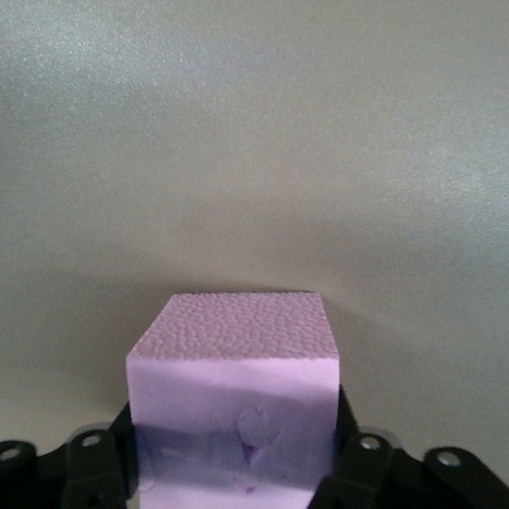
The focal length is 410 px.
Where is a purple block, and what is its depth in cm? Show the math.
Location: (234, 371)
Opposite edges: (130, 400), (337, 400)
Size in the image = 337 - 130 = 207 px
Real size ≈ 6.0 cm
Depth = focal length * real size / size in the image = 410 * 6.0 / 207 = 11.9 cm
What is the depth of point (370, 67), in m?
0.150
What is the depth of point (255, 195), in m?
0.162
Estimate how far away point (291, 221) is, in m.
0.164
